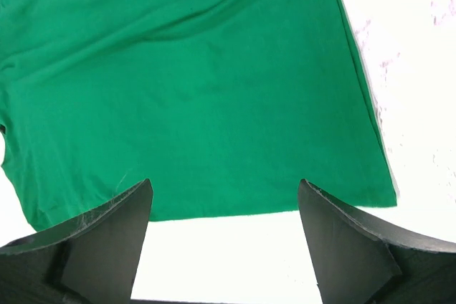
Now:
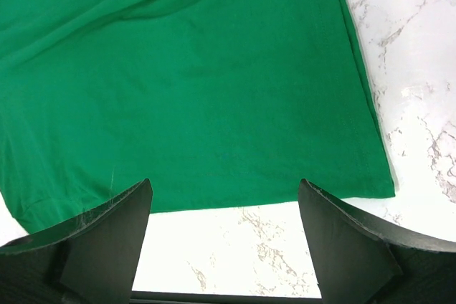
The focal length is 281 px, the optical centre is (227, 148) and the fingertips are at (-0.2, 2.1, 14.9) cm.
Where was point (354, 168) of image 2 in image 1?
[359, 178]
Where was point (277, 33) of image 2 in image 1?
[287, 54]
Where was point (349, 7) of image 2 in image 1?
[353, 32]
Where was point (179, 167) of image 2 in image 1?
[193, 176]
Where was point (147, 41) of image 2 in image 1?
[168, 60]
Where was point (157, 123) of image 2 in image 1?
[173, 135]
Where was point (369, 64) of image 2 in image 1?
[371, 83]
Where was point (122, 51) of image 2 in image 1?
[144, 68]
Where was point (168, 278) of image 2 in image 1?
[172, 286]
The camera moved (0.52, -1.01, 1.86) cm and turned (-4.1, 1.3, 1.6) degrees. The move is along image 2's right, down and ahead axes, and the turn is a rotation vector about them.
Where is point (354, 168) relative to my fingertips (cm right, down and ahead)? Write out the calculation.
In image 1: (359, 178)
Lens distortion: small
With the camera's turn undone = (359, 178) rotated by (4.1, -1.3, -1.6) degrees = (351, 154)
Shift in y = 154 - 168 = -14 px
Pixels from centre = 154 - 148 = 6 px
Depth = (focal length * move down - pixels from centre * move ahead) / shift = (281 * (-1.01) - 6 * 1.86) / (-14) = (-283.81 - 11.16) / (-14) = -294.97 / (-14) = 21.1 cm
Right of the camera ~ 9.7 cm
Down from the camera ~ 1.5 cm
Offset = (right, down, depth) - fingertips = (9.7, 1.5, 21.1) - (-0.2, 2.1, 14.9) = (9.9, -0.6, 6.2) cm
Is that point where the fingertips would close? no
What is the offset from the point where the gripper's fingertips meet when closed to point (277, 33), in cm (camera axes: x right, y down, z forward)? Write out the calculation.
In image 1: (287, 54)
Lens distortion: small
With the camera's turn undone = (287, 54) rotated by (4.1, -1.3, -1.6) degrees = (279, 30)
Shift in y = 30 - 33 = -3 px, too small to triangulate
Estimated depth ~ 22.4 cm
Right of the camera = (x - centre x) * depth / focal length = (277 - 227) * 22.4 / 281 = 4.0 cm
Down from the camera = (y - centre y) * depth / focal length = (33 - 148) * 22.4 / 281 = -9.2 cm
Offset = (right, down, depth) - fingertips = (4.0, -9.2, 22.4) - (-0.2, 2.1, 14.9) = (4.2, -11.3, 7.5) cm
Is that point where the fingertips would close? no
